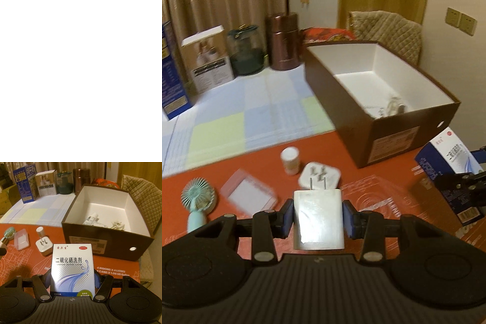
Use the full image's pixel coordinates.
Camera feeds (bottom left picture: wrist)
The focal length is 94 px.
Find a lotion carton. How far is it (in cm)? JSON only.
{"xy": [72, 269], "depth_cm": 12.0}
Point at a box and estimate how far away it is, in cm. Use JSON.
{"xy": [107, 242], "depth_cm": 22.9}
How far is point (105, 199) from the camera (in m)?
0.44
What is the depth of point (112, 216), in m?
0.41
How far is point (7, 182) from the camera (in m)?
1.24
